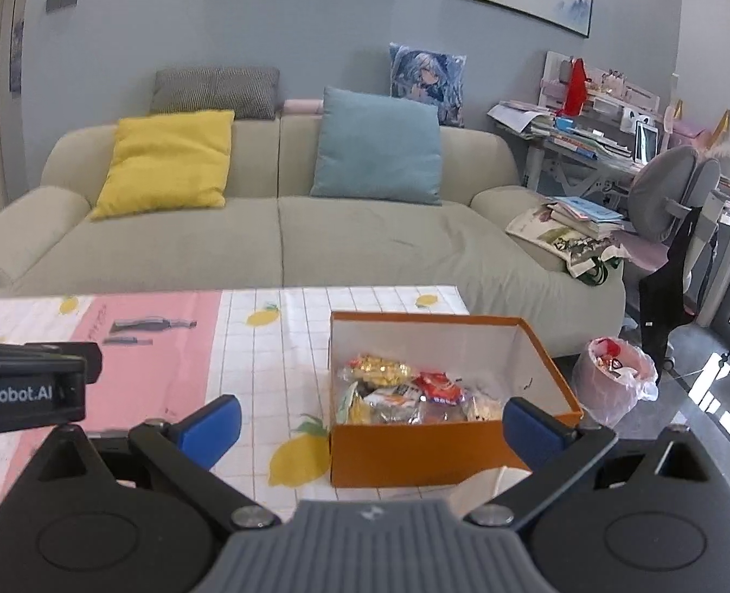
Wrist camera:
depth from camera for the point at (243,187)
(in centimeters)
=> ~137.5 cm
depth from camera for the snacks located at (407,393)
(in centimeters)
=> ~55.8 cm
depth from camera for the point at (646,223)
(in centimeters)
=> ~114.5 cm
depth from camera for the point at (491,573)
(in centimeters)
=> ~4.2 cm
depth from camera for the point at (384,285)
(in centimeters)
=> ~91.3 cm
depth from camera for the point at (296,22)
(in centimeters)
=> ~132.9 cm
